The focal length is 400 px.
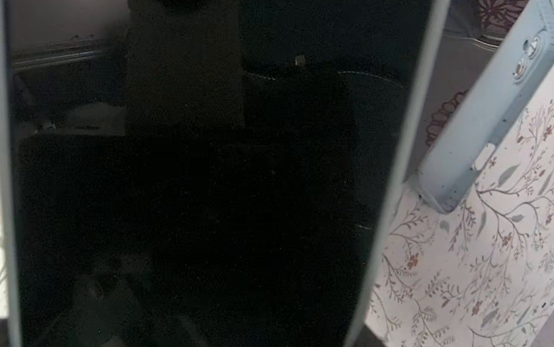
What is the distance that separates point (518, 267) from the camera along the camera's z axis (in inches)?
21.16

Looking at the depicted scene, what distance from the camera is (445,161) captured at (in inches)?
12.90

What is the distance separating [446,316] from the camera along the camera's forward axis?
459mm

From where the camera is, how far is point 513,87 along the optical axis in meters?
0.354

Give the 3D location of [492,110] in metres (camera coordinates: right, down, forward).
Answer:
(0.153, -0.047, 0.345)

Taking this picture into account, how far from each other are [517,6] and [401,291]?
21.2 centimetres

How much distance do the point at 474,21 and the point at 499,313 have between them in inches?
15.52

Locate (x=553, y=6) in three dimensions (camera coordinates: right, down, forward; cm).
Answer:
(19.1, -11.5, 33.4)

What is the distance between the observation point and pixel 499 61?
32.1 centimetres

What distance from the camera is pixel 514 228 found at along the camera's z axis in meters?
0.481

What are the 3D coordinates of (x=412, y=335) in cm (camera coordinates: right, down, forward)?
(11.1, 13.0, 42.4)

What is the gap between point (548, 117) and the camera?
422mm

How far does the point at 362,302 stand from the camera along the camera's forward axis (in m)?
0.092

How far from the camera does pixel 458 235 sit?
15.76 inches

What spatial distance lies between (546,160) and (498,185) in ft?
0.277
